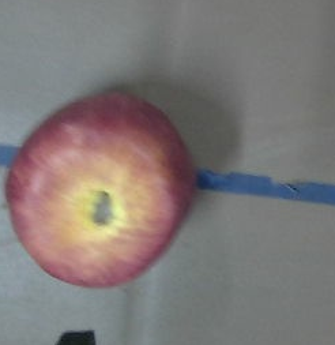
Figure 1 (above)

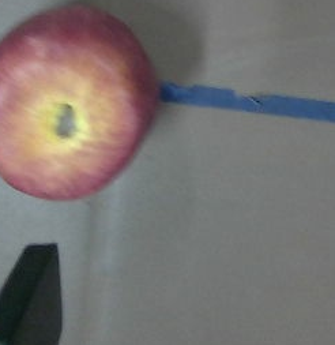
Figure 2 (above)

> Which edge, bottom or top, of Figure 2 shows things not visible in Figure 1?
Bottom
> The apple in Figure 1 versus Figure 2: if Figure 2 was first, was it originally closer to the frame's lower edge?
No
